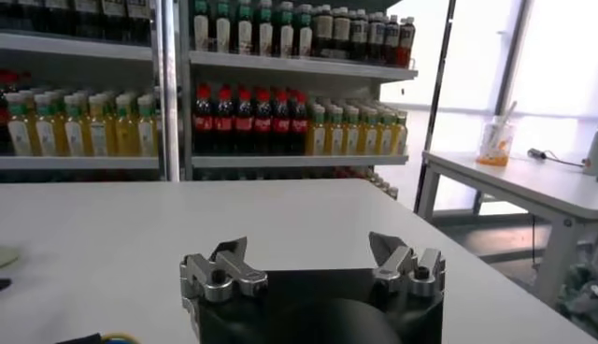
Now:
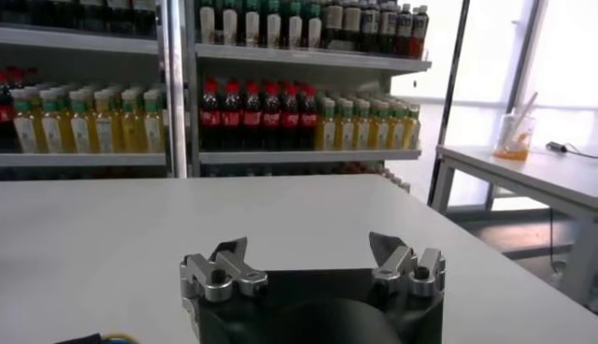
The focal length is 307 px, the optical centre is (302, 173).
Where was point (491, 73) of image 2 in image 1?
[477, 81]
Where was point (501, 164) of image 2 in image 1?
[483, 170]
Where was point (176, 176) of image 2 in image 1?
[168, 179]
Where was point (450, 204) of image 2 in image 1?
[436, 208]
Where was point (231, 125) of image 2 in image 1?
[223, 130]
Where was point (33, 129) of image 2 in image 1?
[27, 132]
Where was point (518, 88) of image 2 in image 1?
[504, 96]
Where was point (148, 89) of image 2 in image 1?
[142, 94]
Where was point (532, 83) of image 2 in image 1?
[515, 92]
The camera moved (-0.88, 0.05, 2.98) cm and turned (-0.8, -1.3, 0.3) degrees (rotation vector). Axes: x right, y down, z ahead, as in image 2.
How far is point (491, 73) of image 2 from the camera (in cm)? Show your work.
Same point in image 1: (477, 81)
Lens distortion: small
Without the rotation = (477, 81) rotated by (0.8, 1.3, -0.3) degrees = (487, 74)
Shift in x = 487 - 491 = -4 px, too small to triangulate
Estimated depth ≈ 203.8 cm
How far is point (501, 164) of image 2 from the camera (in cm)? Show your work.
Same point in image 1: (483, 170)
Lens distortion: small
Without the rotation = (483, 170) rotated by (0.8, 1.3, -0.3) degrees = (493, 165)
Shift in x = 493 - 501 = -8 px, too small to triangulate
Estimated depth ≈ 87.2 cm
